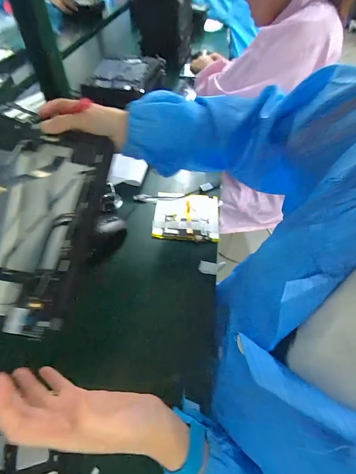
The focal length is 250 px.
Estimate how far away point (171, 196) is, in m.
0.55
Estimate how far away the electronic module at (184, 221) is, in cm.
51.6
